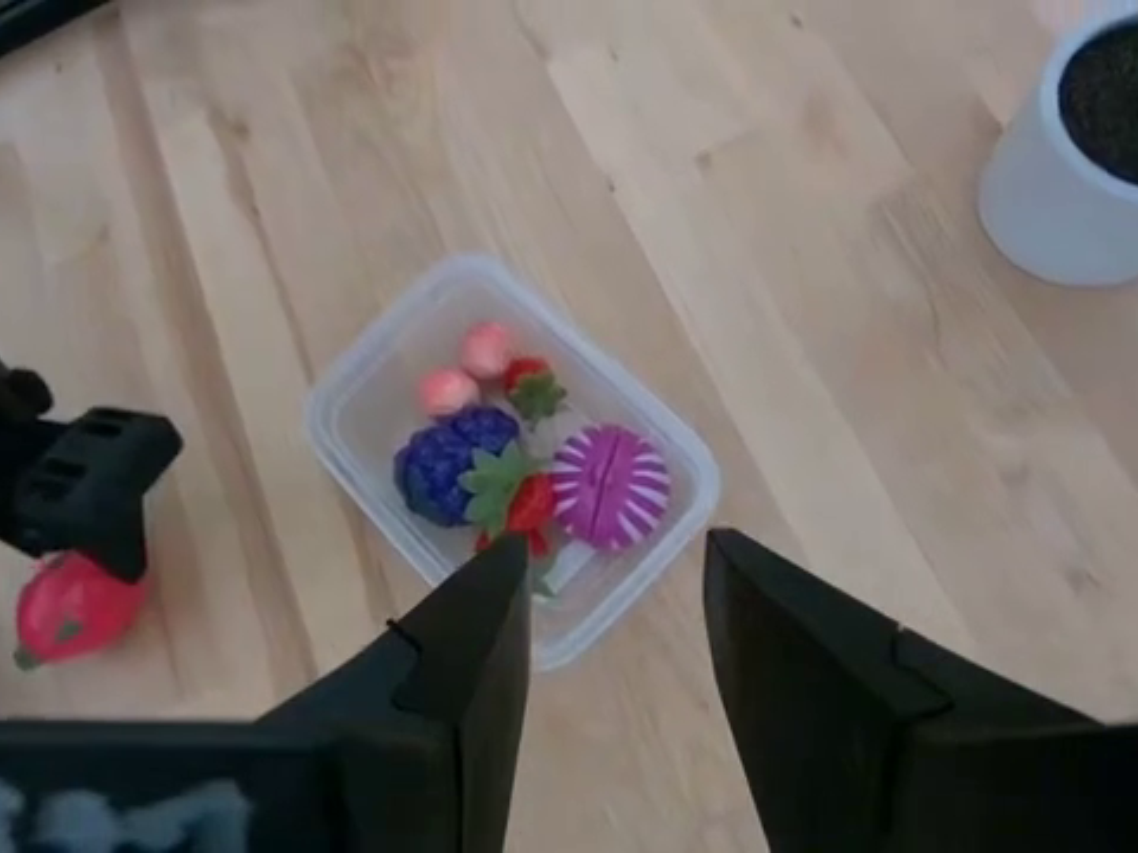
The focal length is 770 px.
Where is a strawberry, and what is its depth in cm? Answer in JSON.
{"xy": [534, 392], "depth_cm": 37.4}
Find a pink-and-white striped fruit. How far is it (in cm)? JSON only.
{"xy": [610, 472], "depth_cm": 32.8}
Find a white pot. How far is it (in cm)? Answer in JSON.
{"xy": [1089, 228], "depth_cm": 31.5}
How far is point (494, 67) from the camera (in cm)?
44.7
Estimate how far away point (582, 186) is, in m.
0.417
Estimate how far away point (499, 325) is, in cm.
37.9
